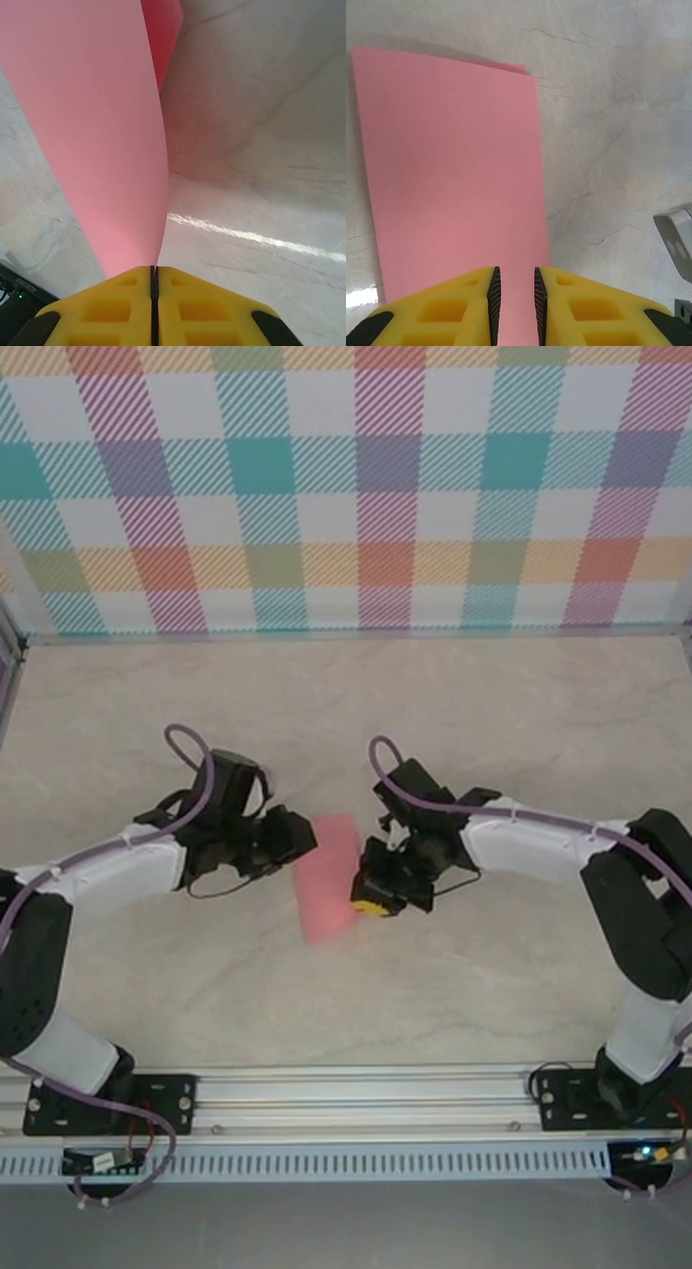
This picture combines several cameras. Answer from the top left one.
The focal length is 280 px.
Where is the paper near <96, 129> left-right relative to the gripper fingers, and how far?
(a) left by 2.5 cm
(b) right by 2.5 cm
(a) left by 2.5 cm
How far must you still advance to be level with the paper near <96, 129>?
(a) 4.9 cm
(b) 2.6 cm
(a) 4.9 cm
